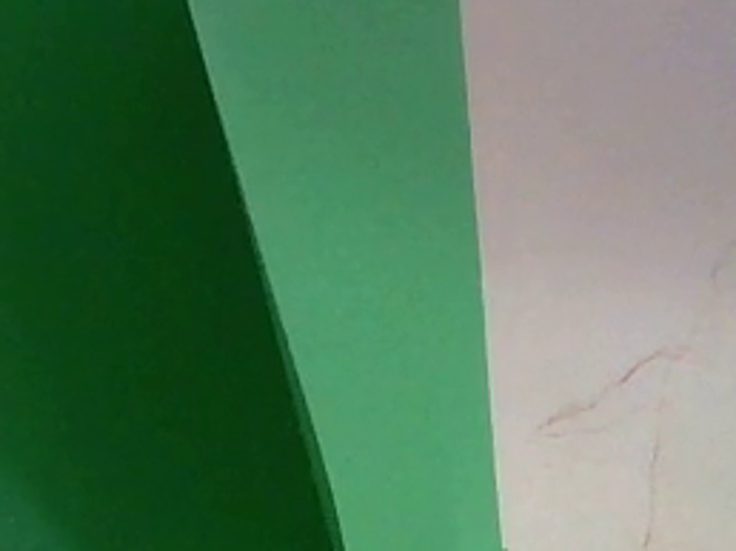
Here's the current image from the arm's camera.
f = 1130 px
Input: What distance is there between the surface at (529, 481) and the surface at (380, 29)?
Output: approx. 7.9 centimetres
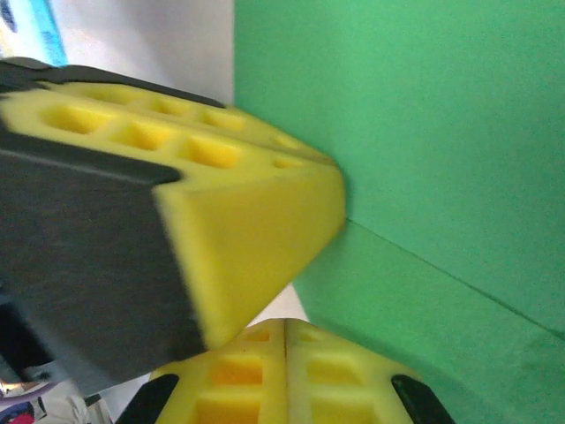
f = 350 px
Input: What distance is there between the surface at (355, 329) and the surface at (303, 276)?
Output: approx. 2.0 centimetres
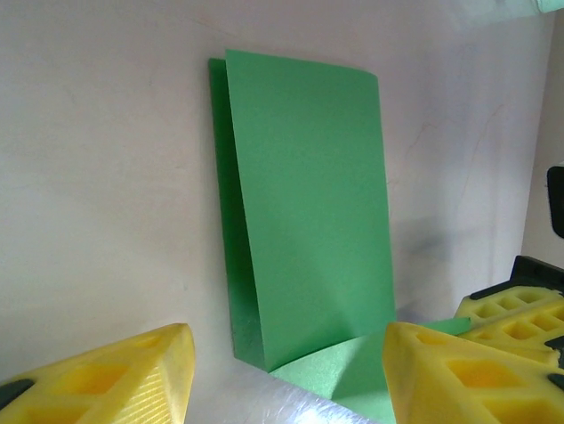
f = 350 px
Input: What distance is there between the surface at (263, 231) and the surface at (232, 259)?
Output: approx. 1.5 centimetres
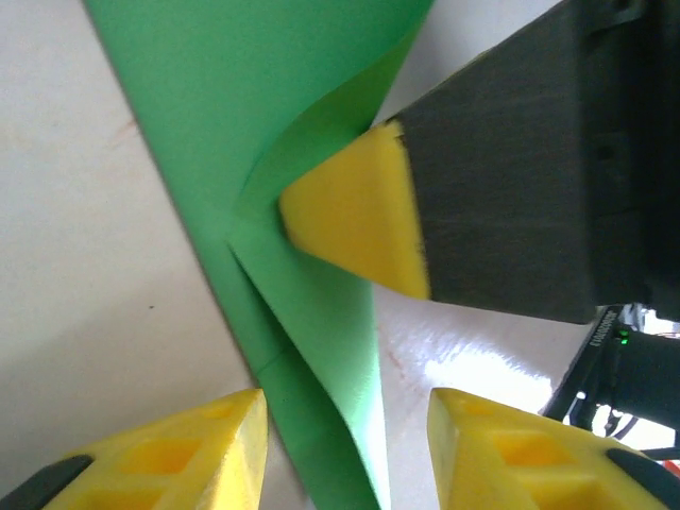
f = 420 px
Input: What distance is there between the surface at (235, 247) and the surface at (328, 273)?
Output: approx. 3.0 centimetres
